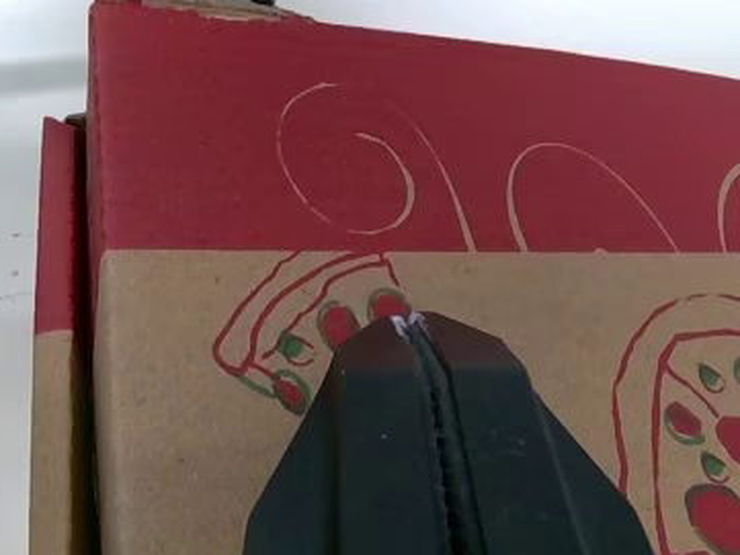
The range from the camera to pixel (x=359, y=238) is eleven centimetres.
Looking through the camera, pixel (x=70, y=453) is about ten centimetres away.
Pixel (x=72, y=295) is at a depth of twelve centimetres.
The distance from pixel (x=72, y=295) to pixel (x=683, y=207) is ten centimetres.
